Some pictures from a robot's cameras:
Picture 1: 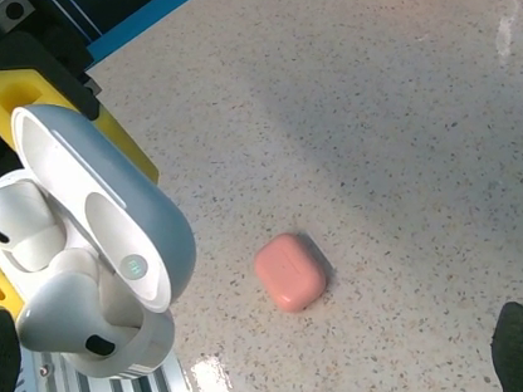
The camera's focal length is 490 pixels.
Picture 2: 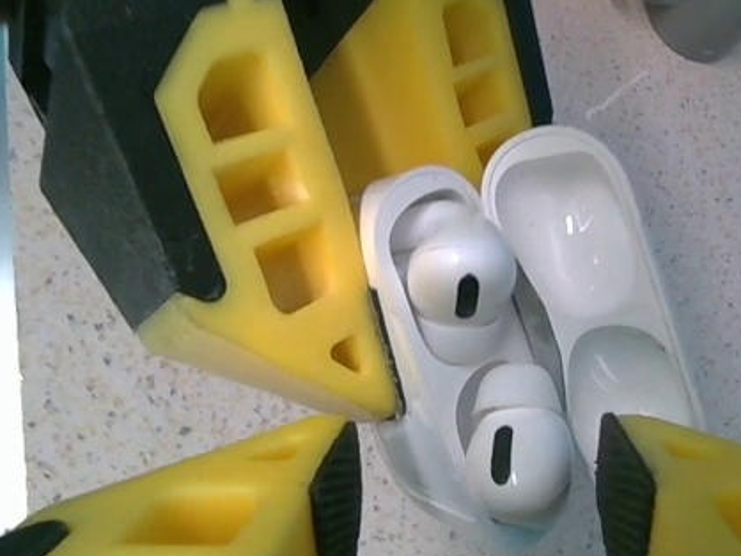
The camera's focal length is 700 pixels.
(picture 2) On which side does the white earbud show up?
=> right
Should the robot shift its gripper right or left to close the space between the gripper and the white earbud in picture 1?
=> left
